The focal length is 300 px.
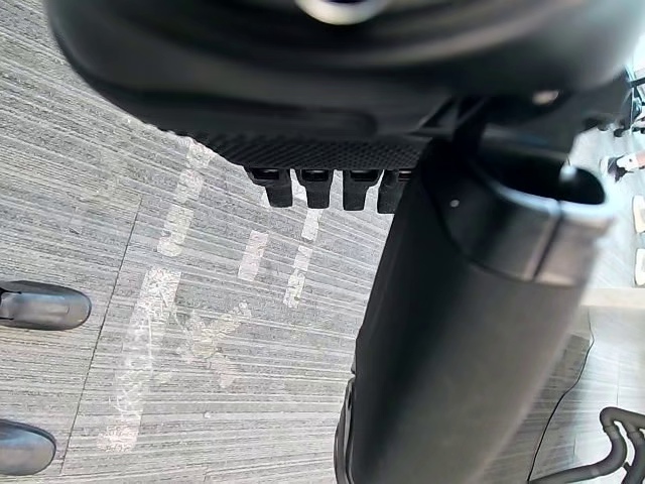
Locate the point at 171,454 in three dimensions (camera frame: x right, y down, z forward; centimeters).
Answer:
(-30.3, 36.5, 55.2)

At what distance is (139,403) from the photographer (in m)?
0.525

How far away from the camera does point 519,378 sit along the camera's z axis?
50mm

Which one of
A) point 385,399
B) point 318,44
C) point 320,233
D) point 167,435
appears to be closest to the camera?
point 318,44

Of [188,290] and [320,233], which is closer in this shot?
[188,290]

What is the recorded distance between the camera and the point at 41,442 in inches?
17.28

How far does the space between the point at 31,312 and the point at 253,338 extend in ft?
1.157

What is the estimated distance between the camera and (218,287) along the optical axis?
599 millimetres

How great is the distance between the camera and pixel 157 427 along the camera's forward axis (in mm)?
541

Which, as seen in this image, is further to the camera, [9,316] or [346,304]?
[346,304]

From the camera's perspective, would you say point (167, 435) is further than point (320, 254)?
No

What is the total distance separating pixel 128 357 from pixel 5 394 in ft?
0.517

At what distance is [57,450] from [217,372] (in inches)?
10.01

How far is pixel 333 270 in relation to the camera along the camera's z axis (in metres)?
0.760

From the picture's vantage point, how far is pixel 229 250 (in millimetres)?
608

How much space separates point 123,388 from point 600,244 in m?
0.658

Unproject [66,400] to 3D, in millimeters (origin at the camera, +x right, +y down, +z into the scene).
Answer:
(-425, 227, 466)

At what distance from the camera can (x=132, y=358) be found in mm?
519

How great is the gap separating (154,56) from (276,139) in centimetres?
3.0

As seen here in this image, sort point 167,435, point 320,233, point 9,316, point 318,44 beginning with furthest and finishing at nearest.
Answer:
point 320,233, point 167,435, point 9,316, point 318,44

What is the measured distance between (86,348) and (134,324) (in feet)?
0.238

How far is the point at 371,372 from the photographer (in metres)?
0.060

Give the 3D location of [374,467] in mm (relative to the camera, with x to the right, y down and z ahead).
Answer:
(8, 45, 64)
